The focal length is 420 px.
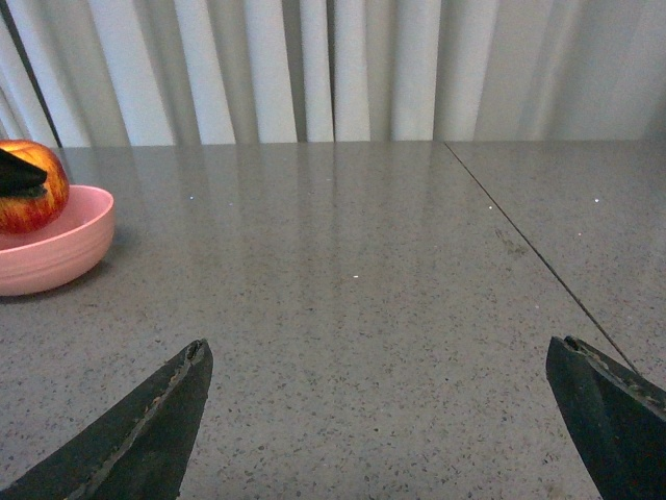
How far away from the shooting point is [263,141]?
0.733m

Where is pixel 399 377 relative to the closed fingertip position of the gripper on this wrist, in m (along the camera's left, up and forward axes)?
(-0.033, -0.053, 0.156)

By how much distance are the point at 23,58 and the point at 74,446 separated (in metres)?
0.836

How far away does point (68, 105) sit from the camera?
2.252ft

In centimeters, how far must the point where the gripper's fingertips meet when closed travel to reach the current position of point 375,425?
14.5

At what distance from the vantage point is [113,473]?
0.063 metres

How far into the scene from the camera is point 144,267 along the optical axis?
373 mm

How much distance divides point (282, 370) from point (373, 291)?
0.108m

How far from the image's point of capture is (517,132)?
2.410ft

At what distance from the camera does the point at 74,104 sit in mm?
695

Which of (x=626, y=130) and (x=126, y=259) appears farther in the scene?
(x=626, y=130)

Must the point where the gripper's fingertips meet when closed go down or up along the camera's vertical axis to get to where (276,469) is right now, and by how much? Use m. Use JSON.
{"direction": "down", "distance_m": 0.084}

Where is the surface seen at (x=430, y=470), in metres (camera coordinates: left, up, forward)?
(-0.048, -0.106, 0.203)

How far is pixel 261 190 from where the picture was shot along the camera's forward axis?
53.8 centimetres

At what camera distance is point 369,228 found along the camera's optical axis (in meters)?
0.436

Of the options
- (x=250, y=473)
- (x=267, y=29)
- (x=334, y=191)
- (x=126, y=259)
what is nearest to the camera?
(x=250, y=473)

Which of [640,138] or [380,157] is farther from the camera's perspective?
[640,138]

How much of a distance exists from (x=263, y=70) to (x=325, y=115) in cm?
12.2

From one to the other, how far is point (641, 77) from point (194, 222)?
29.17 inches

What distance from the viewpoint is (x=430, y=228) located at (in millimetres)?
434

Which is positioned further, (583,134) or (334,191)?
(583,134)

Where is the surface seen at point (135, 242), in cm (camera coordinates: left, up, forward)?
(19.9, 1.3, 41.6)

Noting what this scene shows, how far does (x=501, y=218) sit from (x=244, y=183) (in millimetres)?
326

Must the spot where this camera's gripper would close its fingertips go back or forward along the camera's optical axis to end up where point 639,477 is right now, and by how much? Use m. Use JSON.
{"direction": "back", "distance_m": 0.026}

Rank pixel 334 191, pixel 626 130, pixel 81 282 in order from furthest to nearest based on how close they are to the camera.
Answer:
pixel 626 130 → pixel 334 191 → pixel 81 282

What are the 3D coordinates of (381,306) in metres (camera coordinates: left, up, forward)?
(-0.037, -0.040, 0.320)

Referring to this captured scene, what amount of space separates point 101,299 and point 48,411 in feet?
0.364
